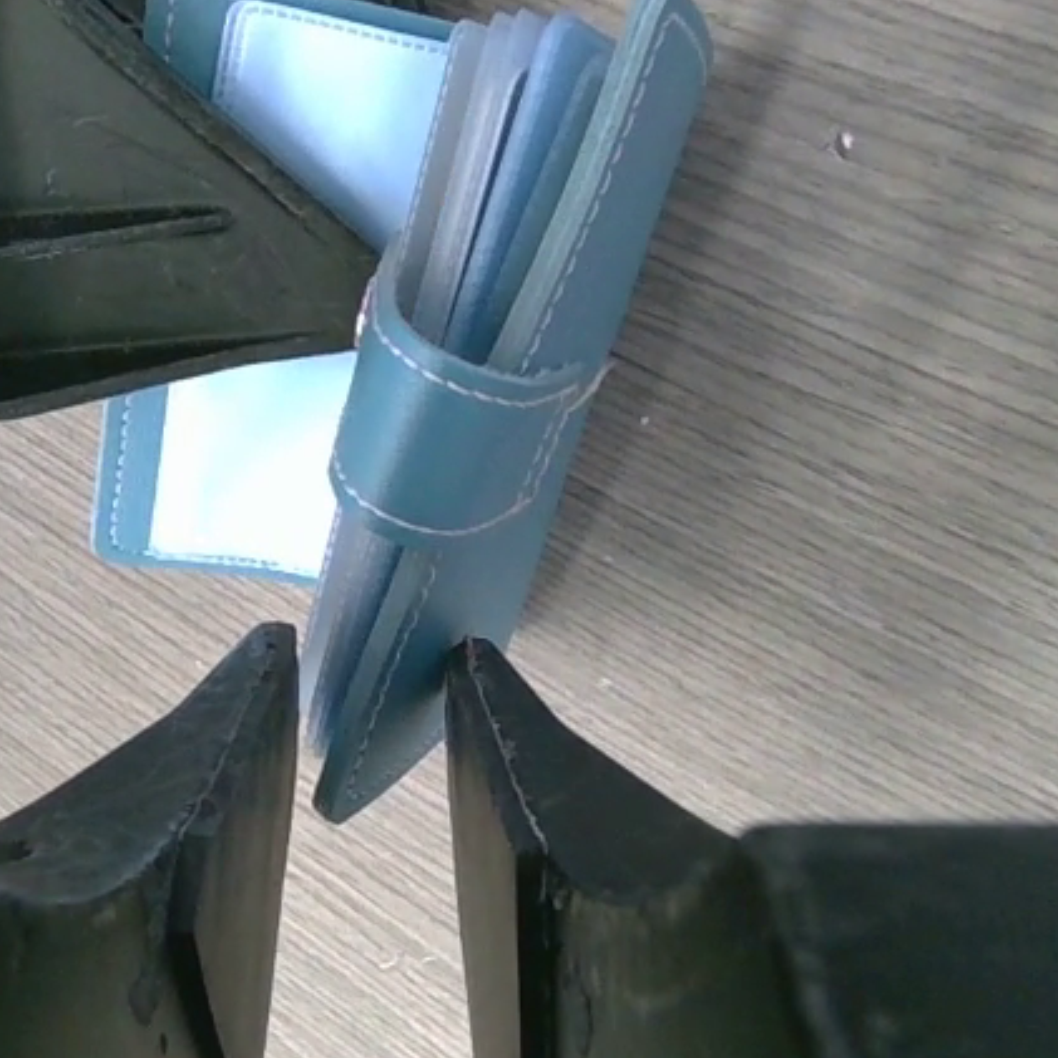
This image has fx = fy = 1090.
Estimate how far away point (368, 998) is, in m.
0.247
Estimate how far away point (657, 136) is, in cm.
12.1
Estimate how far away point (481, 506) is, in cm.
12.3
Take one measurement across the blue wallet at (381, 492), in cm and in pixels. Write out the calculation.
Actual size ≈ 11.7 cm
Edge pixels: (349, 814), (429, 19)
Size in the image = √((429 − 349)² + (814 − 19)²) = 799 px
